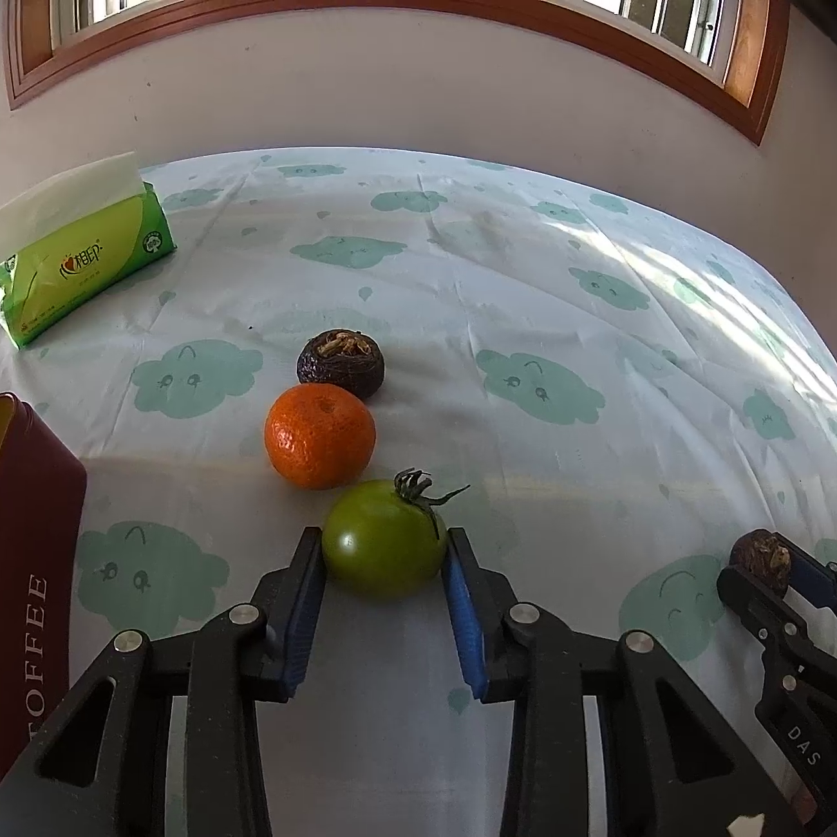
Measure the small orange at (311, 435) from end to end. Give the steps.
Real span ≈ 3.7 cm
Opposite edges: (264, 435), (375, 435)
Span in the image = 375 - 264 = 111 px
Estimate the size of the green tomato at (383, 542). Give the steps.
Real span ≈ 3.4 cm
Opposite edges: (372, 596), (398, 475)
Span in the image = √((398 - 372)² + (596 - 475)²) = 124 px
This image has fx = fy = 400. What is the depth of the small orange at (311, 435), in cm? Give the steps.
Distance = focal length × real span / span in the image = 400 × 3.7 / 111 = 13.3 cm
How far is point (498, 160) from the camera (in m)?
0.542
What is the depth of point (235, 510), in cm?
13.5
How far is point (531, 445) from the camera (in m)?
0.158
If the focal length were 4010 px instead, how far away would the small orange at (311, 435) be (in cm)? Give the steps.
Distance = focal length × real span / span in the image = 4010 × 3.7 / 111 = 133.7 cm
